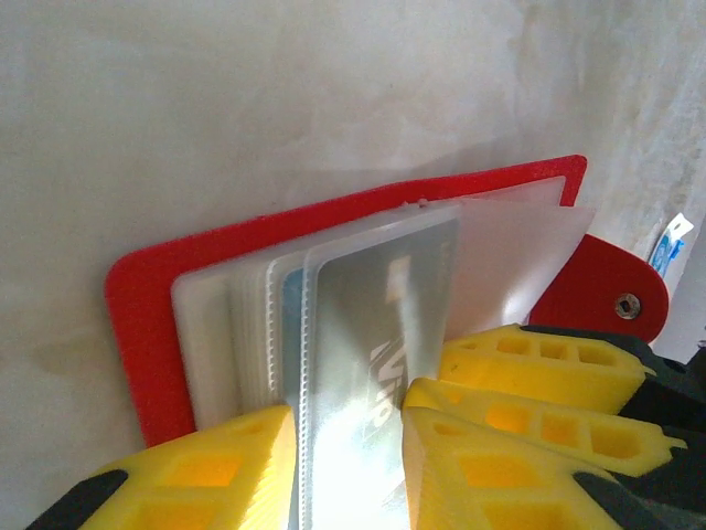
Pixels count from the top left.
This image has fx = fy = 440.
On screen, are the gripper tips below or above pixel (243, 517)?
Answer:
Above
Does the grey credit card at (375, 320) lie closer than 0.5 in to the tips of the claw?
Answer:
No
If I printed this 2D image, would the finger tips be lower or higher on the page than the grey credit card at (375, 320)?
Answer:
Lower
